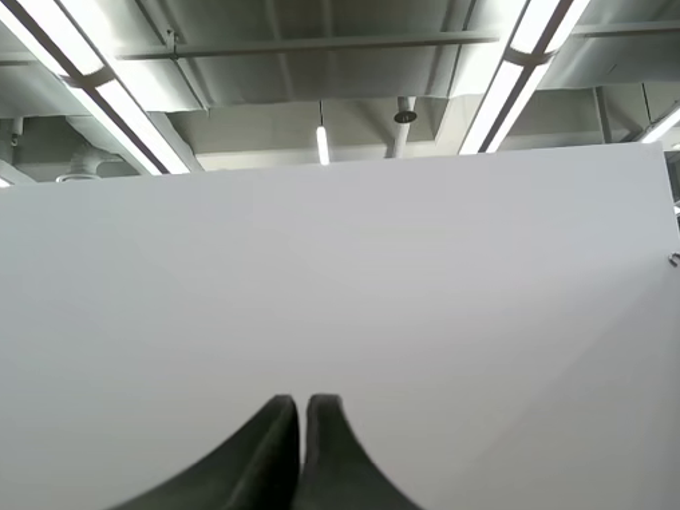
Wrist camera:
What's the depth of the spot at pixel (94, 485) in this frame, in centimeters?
About 57.9 cm.
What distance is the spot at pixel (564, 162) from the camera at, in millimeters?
About 640 mm.
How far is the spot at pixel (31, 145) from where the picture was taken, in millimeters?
About 3156 mm.
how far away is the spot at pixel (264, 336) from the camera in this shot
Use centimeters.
About 60.9 cm.
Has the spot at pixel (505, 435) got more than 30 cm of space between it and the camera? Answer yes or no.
Yes.
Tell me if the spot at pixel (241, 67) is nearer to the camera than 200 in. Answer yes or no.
Yes.
